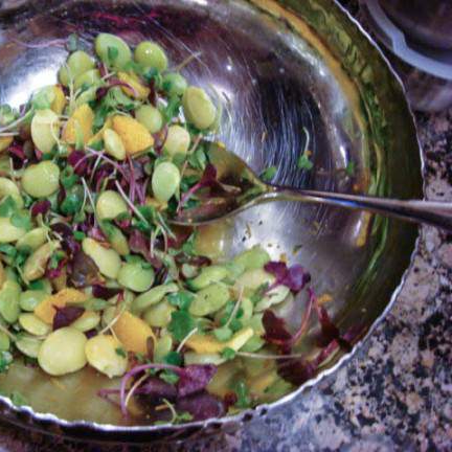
- How far is the point at (107, 361) from where the picture was taken (cm)? Use a full sentence.
- The distance between the lens and the point at (107, 361) is 39.9 centimeters.
- Is the dark red leaf seen at (201, 406) nearer than 56 centimeters to the camera or not? Write 1 for yes and 0 for no.
- 1
- Between the point at (90, 18) and the fava bean seen at (63, 352), which is further from where the shot was taken? Use a full sentence.
- In this photo, of the fava bean seen at (63, 352) and the point at (90, 18), the more distant one is the point at (90, 18).
- What is the distance between the camera and the point at (420, 52) (cm)? Use a full sentence.
- From the viewpoint of this photo, the point at (420, 52) is 48.5 centimeters away.
- Need depth of the point at (309, 74) from the camera. I need it in cm. Use a full sentence.
- Seen from the camera, the point at (309, 74) lies at a depth of 49.1 centimeters.
